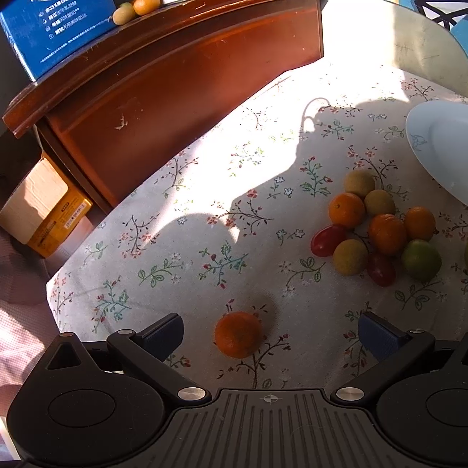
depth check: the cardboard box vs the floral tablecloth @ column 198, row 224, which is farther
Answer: the cardboard box
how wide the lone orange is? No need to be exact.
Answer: 32 millimetres
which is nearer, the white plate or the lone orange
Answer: the lone orange
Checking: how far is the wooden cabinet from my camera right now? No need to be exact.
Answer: 242 millimetres
